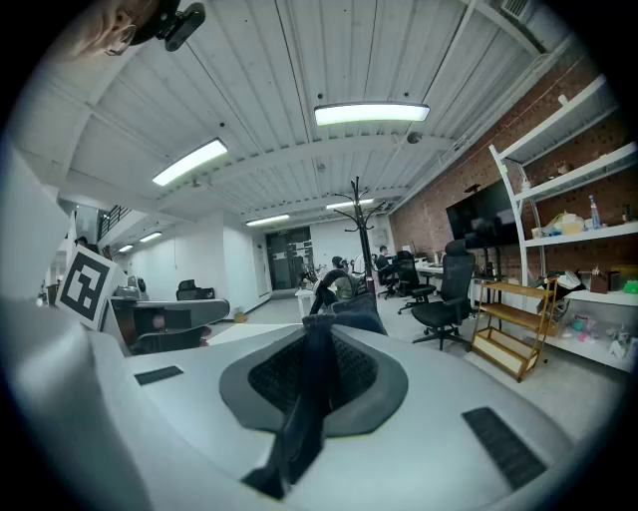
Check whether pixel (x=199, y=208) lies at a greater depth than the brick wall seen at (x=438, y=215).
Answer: Yes
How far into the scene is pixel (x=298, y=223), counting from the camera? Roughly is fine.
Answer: 516 cm
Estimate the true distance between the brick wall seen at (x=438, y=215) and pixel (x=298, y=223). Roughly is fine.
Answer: 411 cm
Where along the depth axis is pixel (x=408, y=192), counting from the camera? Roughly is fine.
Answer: 370 cm
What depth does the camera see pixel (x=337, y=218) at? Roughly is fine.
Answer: 512 cm
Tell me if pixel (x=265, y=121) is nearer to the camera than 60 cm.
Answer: No
